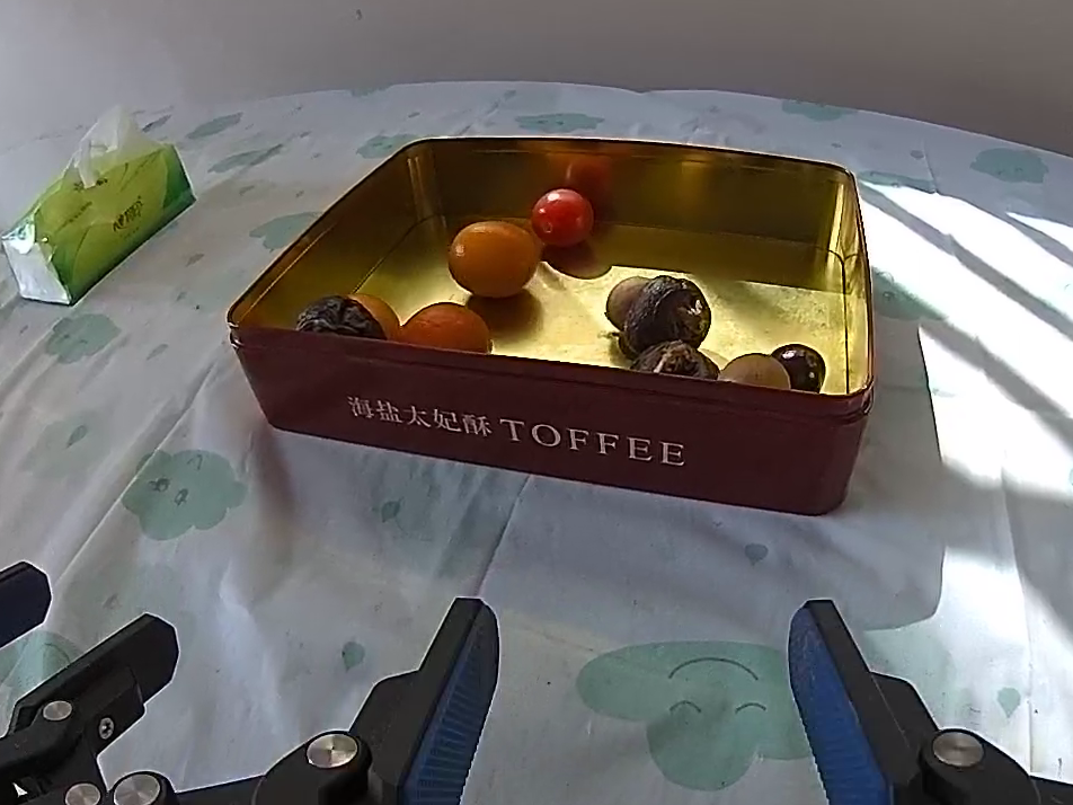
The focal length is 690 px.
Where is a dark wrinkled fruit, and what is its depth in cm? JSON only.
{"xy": [667, 310], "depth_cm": 26.2}
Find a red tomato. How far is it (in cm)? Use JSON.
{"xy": [561, 213], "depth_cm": 32.8}
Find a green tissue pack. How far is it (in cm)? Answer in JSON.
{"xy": [123, 183], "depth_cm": 36.2}
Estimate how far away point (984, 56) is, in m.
0.53
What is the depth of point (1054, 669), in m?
0.18
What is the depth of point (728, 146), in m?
0.45
